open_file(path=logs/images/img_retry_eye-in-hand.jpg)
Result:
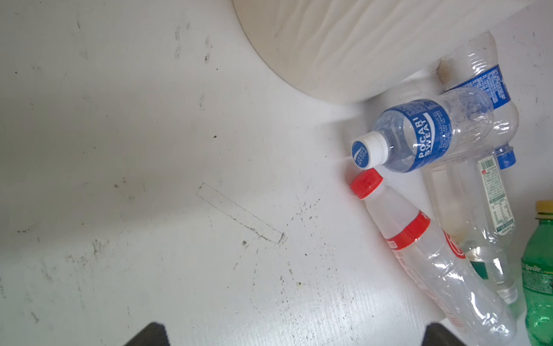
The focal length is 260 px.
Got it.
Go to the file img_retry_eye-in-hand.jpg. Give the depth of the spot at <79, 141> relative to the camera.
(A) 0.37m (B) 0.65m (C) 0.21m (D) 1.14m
C
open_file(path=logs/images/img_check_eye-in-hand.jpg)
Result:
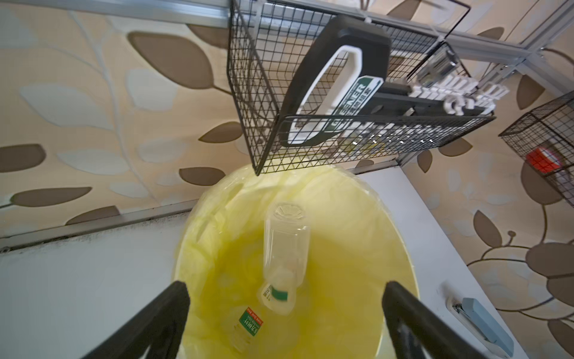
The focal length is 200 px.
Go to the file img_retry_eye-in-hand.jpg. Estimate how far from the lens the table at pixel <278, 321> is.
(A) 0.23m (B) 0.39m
A
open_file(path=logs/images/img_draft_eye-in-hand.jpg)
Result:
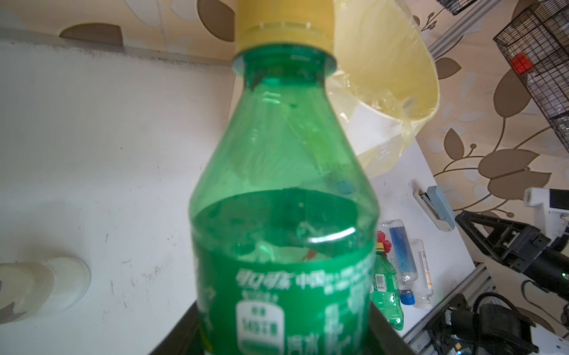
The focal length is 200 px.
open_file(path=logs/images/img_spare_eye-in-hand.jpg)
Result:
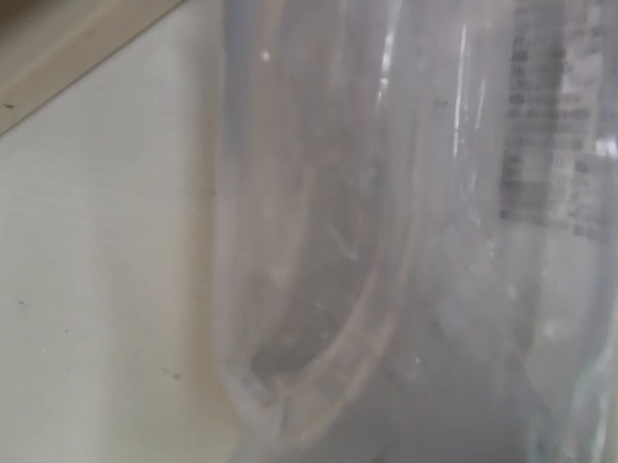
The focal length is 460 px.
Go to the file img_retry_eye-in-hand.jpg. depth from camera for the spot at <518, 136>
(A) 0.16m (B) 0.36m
B
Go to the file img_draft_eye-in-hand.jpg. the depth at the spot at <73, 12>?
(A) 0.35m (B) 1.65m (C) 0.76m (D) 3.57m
A
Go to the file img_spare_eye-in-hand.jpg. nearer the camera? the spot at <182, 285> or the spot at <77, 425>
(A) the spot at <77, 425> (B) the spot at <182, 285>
B
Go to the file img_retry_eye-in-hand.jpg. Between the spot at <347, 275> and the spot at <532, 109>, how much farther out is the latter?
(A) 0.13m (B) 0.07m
A
